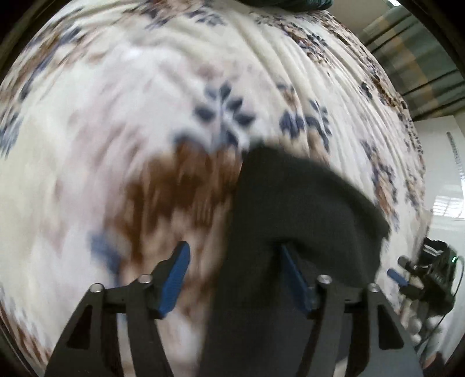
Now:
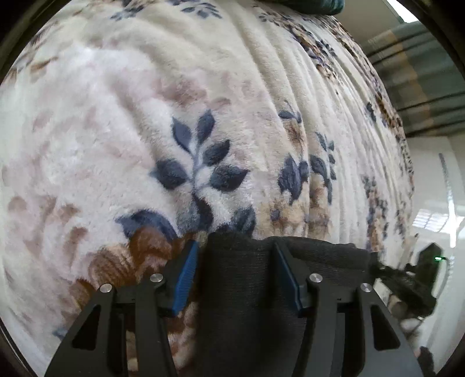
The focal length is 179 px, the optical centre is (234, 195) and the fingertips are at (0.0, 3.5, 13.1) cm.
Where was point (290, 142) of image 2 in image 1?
[285, 103]
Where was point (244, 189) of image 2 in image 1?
[255, 126]
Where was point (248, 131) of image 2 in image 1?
[253, 94]
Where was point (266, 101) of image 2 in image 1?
[265, 77]
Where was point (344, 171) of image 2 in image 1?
[339, 130]
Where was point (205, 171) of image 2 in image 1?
[227, 115]
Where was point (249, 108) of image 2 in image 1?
[254, 81]
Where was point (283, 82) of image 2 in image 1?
[277, 65]
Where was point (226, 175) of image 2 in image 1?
[241, 118]
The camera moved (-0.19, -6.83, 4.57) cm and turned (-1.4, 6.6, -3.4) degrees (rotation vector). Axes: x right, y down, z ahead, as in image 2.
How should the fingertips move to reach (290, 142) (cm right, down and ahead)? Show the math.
In image 1: (285, 103)
Lens distortion: too large to triangulate
Depth ≈ 15.5 cm
Right of the camera ≈ 5.2 cm
Down from the camera ≈ -5.0 cm
From the fingertips = (right, down, depth) − fingertips = (5.2, -5.0, 15.5) − (0.0, 3.5, 13.1) = (5.2, -8.5, 2.4) cm
Between the fingers? no
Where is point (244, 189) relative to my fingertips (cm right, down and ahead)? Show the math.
In image 1: (255, 126)
Lens distortion: small
With the camera's turn undone = (255, 126) rotated by (1.4, -6.6, 3.4) degrees = (239, 122)
Shift in y = 122 − 189 = -67 px
Pixels from centre = 122 − 195 = -73 px
Depth = (focal length × move down − pixels from centre × move ahead) ÷ shift = (179 × (-6.83) − (-73) × 4.57) ÷ (-67) = (-1222.57 − (-333.61)) ÷ (-67) = -888.96 ÷ (-67) = 13.3 cm
Right of the camera = (x − centre x) × depth ÷ focal length = (244 − 234) × 13.3 ÷ 179 = 0.7 cm
Down from the camera = (y − centre y) × depth ÷ focal length = (189 − 195) × 13.3 ÷ 179 = -0.4 cm
From the fingertips = (right, down, depth) − fingertips = (0.7, -0.4, 13.3) − (0.0, 3.5, 13.1) = (0.7, -3.9, 0.2) cm
Between the fingers? no
